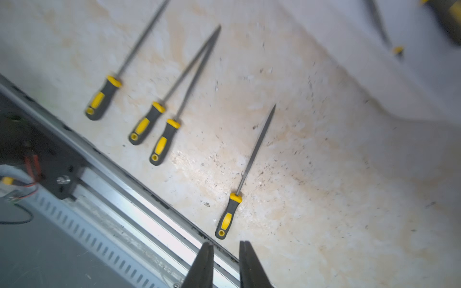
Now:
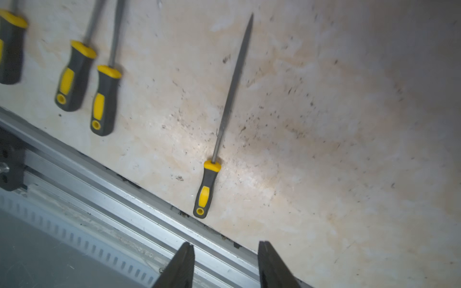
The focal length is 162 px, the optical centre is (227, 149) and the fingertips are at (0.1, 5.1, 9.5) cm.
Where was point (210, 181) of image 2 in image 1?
[233, 209]
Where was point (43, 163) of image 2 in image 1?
[97, 179]
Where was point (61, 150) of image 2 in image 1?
[114, 171]
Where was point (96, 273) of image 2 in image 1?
[111, 285]
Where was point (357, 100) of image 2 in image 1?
[340, 164]
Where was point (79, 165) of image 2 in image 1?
[126, 184]
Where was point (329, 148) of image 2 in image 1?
[321, 195]
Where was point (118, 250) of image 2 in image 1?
[140, 263]
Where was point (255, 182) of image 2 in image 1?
[266, 214]
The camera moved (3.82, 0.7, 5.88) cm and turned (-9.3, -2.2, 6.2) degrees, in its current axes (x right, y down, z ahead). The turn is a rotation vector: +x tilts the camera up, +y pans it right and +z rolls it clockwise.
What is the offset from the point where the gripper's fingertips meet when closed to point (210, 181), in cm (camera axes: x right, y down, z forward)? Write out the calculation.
Same point in image 1: (233, 209)
Lens distortion: small
Without the rotation = (233, 209) rotated by (9.3, 2.2, -6.2) degrees = (244, 179)
Parallax in x = 244 - 210 = 34 px
Pixels from centre = 244 - 227 = 17 px
Depth = (focal length * move right - pixels from centre * move ahead) / parallax = (162 * 3.82 - 17 * 5.88) / 34 = (618.84 - 99.96) / 34 = 518.88 / 34 = 15.3 cm
Right of the camera: about -1.6 cm
Down from the camera: about 2.8 cm
Offset = (right, down, depth) - fingertips = (-1.6, 2.8, 15.3) - (0.1, 5.1, 9.5) = (-1.7, -2.3, 5.8) cm
Between the fingers? no
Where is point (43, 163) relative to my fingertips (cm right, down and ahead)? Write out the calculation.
Same point in image 1: (97, 179)
Lens distortion: small
Without the rotation = (97, 179) rotated by (9.3, 2.2, -6.2) degrees = (112, 165)
Parallax in x = 112 - 43 = 69 px
Pixels from centre = 112 - 227 = -115 px
Depth = (focal length * move right - pixels from centre * move ahead) / parallax = (162 * 3.82 - (-115) * 5.88) / 69 = (618.84 - (-676.2)) / 69 = 1295.04 / 69 = 18.8 cm
Right of the camera: about -21.5 cm
Down from the camera: about 1.5 cm
Offset = (right, down, depth) - fingertips = (-21.5, 1.5, 18.8) - (0.1, 5.1, 9.5) = (-21.6, -3.6, 9.3) cm
Between the fingers? no
